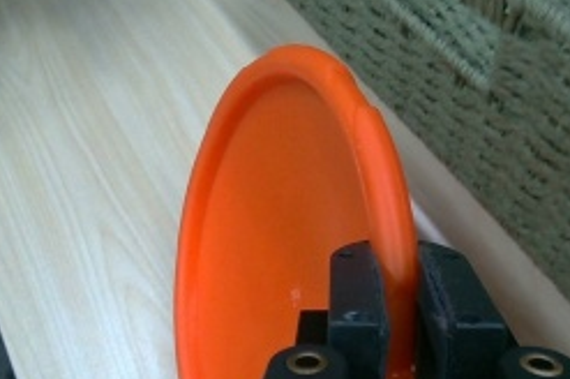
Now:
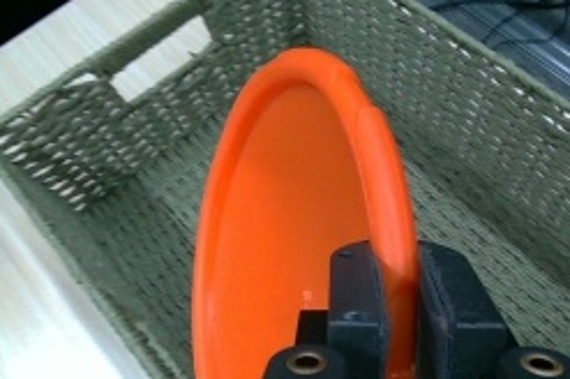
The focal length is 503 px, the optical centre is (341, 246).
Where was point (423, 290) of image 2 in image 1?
on the gripper
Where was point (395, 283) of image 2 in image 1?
moved
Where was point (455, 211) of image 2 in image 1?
out of view
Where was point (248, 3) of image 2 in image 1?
out of view
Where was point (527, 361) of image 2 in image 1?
on the gripper
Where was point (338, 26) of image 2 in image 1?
out of view
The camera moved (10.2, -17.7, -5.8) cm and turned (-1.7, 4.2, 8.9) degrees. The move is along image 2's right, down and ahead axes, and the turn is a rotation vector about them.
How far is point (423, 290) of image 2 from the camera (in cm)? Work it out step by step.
In image 1: it moves with the camera, so can't triangulate
Estimated depth ≈ 9.0 cm
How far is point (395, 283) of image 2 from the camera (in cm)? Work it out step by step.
In image 1: it moved, so can't triangulate
Estimated depth ≈ 9.4 cm
